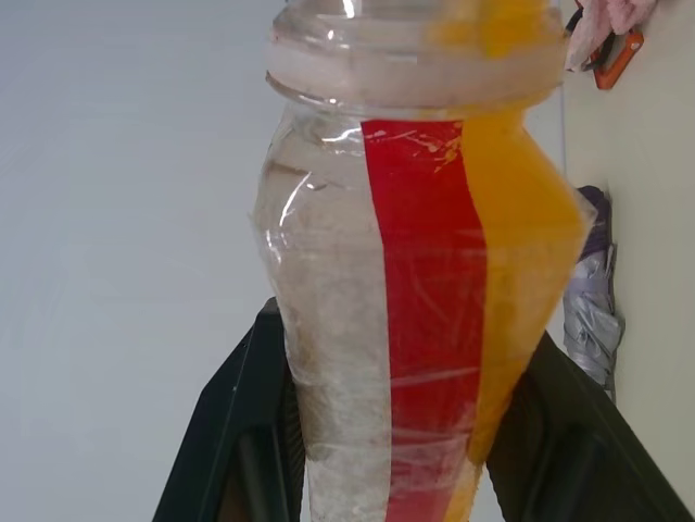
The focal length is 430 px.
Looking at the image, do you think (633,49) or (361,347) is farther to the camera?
(633,49)

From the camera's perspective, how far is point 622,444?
0.06 meters

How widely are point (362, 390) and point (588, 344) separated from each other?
0.45 m

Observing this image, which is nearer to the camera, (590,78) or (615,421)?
(615,421)

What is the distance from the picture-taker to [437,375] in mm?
62

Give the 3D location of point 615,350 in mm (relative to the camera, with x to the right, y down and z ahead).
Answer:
(266, 87, 436)

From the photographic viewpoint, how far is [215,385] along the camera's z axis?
64mm

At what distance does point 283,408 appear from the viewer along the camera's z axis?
0.06 m

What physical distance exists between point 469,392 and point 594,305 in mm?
440

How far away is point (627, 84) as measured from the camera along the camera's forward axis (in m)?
0.45

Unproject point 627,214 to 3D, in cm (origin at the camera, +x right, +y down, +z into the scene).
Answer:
(27.7, -5.0, 43.5)

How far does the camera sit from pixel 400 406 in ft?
0.21

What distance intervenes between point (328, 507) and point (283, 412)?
0.03 metres

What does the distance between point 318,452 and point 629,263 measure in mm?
452

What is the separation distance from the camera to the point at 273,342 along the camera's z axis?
69 millimetres

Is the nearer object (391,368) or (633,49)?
(391,368)

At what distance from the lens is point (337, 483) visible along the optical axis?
0.249 ft

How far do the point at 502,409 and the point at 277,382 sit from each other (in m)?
0.04

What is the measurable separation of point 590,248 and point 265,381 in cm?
47.3

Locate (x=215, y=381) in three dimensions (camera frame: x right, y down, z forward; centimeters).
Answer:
(-2.0, 1.7, 6.4)

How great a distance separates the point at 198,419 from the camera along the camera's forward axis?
6.1 centimetres
